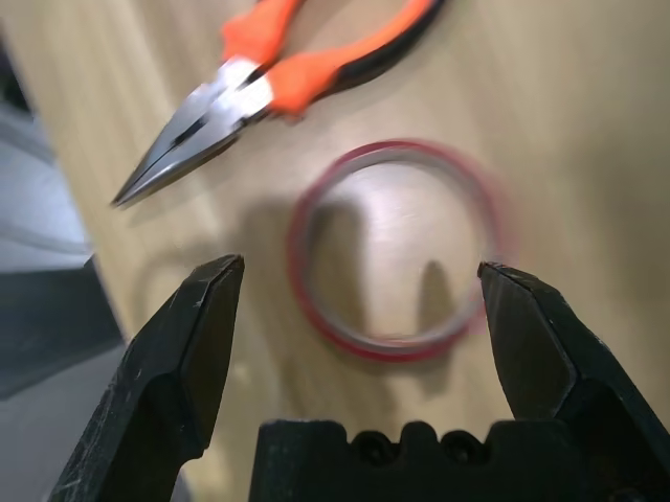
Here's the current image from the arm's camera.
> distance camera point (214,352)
9.9 centimeters.
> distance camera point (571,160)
17.0 centimeters.
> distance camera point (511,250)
17.2 centimeters.
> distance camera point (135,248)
17.0 centimeters.
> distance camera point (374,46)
16.0 centimeters.
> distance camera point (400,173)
17.0 centimeters.
